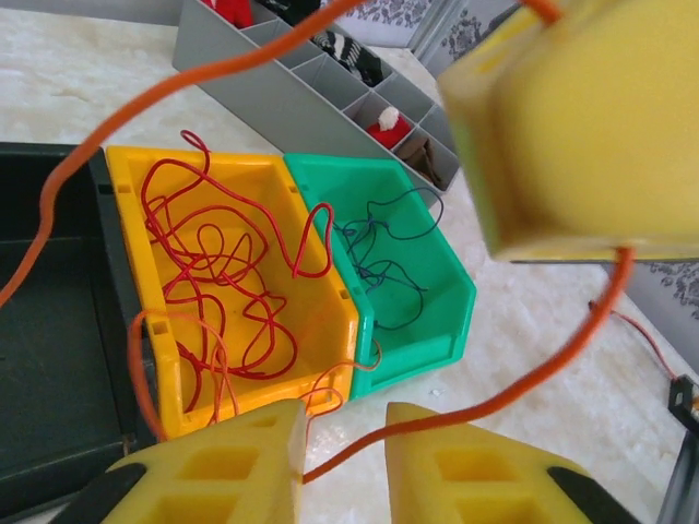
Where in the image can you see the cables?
[218, 274]

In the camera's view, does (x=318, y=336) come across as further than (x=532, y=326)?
No

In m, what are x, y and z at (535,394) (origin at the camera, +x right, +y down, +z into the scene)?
(0.191, 0.127, 0.422)

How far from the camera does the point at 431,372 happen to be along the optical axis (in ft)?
1.234

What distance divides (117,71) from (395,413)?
0.446 metres

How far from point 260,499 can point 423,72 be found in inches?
31.67

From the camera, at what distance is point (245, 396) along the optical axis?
243mm

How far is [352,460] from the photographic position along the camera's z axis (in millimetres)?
298

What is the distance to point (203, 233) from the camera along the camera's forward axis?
1.110 ft

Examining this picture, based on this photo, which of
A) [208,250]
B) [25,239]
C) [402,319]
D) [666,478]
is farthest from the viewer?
[666,478]

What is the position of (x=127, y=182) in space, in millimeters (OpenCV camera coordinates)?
(-124, -48, 245)

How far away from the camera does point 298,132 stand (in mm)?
426

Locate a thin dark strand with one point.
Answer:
(364,272)

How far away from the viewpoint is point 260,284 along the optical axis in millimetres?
341

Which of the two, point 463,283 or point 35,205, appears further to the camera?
point 463,283

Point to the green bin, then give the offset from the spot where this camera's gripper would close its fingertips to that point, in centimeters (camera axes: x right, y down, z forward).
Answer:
(453, 289), offset (9.0, -1.5, 25.7)

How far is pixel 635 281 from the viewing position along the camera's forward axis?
65.1 centimetres

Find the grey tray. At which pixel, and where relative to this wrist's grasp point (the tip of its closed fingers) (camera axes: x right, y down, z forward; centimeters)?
(273, 104), offset (-6.8, -19.3, 32.7)

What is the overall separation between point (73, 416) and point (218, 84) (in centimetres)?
33.5

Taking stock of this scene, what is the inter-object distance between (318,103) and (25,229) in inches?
10.02

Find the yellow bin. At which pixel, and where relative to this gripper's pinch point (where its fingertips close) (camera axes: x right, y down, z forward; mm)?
(133, 249), offset (-110, -43, 130)

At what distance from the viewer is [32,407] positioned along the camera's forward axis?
22.9 centimetres

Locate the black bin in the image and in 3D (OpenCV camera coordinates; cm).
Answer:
(55,328), at (-17.2, 3.7, 25.5)
